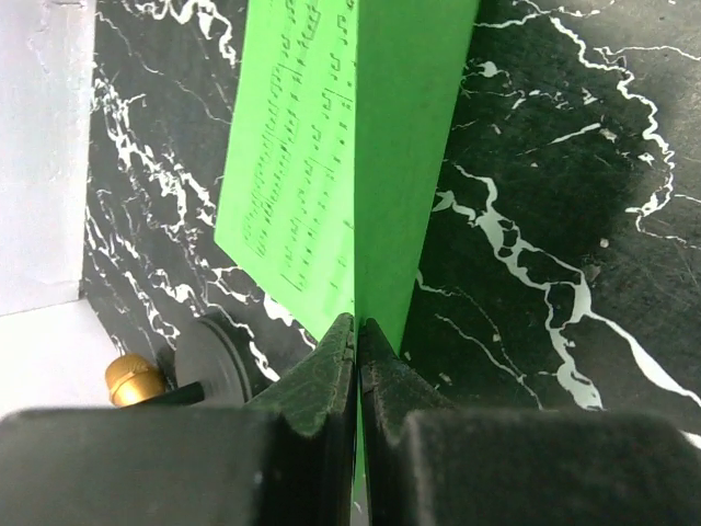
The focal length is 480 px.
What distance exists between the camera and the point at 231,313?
0.361 m

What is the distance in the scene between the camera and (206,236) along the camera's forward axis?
0.370 meters

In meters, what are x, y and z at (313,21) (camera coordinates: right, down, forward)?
(-0.019, -0.127, 0.250)

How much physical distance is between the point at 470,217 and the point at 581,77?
0.222 ft

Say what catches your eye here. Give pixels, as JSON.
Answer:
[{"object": "green music sheet", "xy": [294, 186]}]

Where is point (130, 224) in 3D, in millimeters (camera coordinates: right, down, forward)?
(-217, -38, 473)

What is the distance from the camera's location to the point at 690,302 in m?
0.151

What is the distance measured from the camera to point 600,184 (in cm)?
16.5

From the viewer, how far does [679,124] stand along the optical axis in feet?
0.477

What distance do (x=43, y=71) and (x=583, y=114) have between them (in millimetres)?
515

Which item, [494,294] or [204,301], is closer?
[494,294]

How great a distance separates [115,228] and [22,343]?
0.210 m

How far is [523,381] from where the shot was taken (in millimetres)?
198

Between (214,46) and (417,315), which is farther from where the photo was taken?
(214,46)

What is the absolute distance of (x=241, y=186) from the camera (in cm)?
32.2

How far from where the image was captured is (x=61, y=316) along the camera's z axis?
2.057ft

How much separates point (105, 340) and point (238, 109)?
0.416m

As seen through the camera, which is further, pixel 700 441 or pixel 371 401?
pixel 700 441
